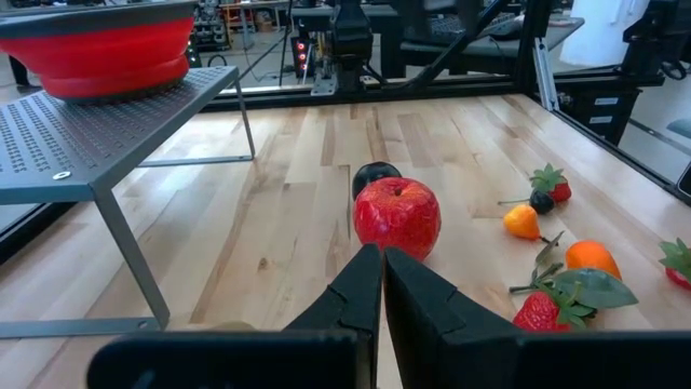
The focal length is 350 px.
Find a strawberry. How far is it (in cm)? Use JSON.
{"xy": [675, 260], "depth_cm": 29.5}
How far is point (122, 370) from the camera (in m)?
0.04
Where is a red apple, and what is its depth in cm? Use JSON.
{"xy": [396, 215], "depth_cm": 29.0}
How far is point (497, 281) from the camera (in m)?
0.32
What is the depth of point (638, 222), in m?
0.38
